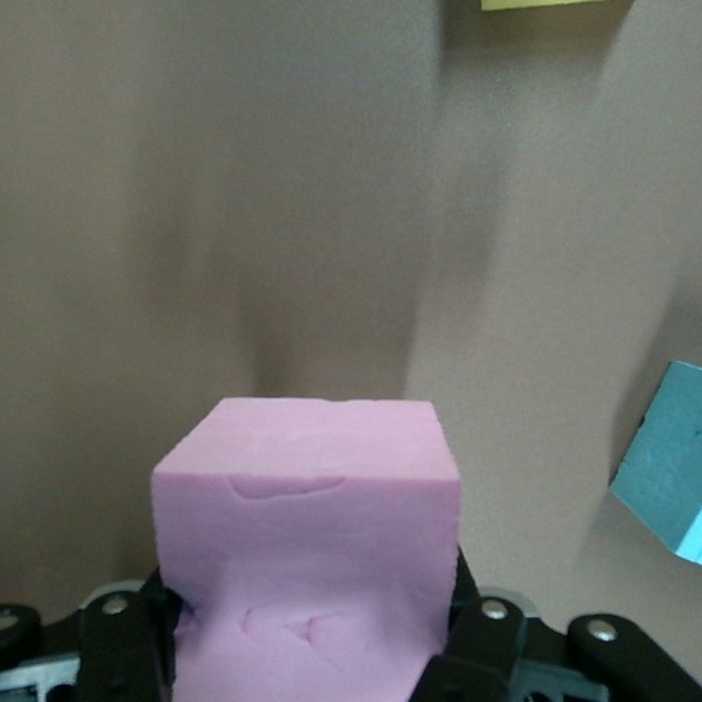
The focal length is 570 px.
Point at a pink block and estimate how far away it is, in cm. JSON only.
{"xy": [309, 512], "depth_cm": 11.3}
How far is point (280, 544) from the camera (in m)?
0.115
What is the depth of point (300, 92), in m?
0.225
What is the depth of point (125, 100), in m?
0.228
